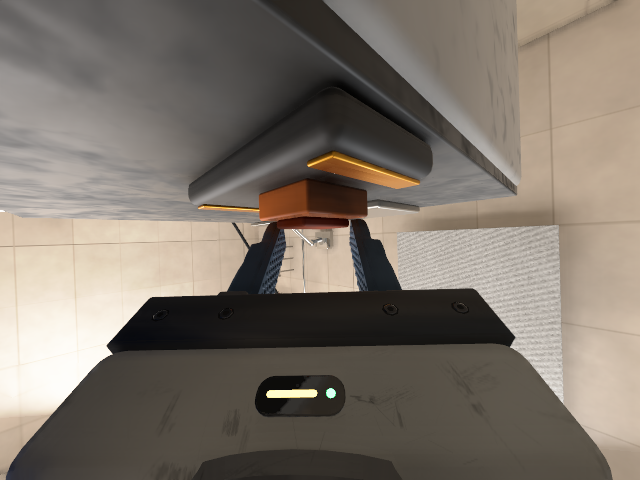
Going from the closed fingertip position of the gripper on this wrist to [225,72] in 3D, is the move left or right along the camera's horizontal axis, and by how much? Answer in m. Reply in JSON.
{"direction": "left", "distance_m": 0.029}

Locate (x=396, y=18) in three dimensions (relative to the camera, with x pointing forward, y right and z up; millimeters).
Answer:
(84, 28, 81)

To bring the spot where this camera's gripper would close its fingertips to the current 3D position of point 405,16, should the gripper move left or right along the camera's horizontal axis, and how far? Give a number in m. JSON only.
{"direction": "right", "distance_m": 0.035}

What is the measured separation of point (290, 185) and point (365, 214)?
0.052 metres

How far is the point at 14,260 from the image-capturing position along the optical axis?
172.4 cm

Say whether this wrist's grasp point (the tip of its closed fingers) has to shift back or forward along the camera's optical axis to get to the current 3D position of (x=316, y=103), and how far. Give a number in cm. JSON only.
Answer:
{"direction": "back", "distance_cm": 8.4}

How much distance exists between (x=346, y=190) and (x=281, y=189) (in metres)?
0.037

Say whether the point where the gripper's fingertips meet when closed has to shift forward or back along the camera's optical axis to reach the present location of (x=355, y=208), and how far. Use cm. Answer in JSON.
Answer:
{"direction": "back", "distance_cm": 2.4}

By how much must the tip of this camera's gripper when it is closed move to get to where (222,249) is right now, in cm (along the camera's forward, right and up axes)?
(261.5, -117.7, -12.0)

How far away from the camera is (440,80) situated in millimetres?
116

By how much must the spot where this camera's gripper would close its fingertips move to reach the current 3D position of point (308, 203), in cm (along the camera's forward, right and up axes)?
(-4.9, -0.4, 1.3)

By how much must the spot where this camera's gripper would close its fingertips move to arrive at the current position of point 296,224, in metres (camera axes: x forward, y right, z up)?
(-0.033, -0.011, 0.004)

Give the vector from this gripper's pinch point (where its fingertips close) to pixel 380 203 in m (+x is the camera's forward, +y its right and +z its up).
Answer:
(0.169, 0.090, 0.048)

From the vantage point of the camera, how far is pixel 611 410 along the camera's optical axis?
97.1 centimetres

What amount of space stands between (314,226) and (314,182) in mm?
27

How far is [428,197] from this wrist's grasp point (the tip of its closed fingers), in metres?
0.244

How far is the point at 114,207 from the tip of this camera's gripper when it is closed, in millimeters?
340

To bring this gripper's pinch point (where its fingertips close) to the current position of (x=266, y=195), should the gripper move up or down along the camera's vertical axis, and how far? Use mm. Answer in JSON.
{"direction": "up", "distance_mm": 22}

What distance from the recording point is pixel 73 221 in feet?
6.352

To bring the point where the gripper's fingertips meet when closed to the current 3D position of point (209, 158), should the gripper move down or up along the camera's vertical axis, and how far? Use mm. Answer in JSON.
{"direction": "up", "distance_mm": 48}
